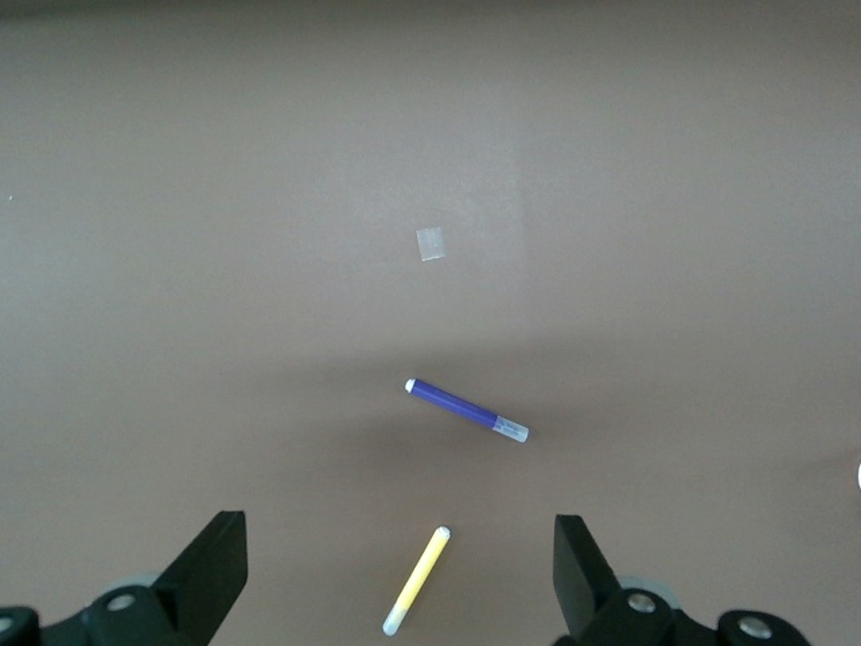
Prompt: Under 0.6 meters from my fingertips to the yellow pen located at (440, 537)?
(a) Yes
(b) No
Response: a

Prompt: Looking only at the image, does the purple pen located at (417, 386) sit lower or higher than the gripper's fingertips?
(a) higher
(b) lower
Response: a

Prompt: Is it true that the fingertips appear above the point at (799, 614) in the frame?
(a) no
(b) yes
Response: b

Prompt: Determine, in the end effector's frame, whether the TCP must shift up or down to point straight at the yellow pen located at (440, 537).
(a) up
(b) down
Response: b

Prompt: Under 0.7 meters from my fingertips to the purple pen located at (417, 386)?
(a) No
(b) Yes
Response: b

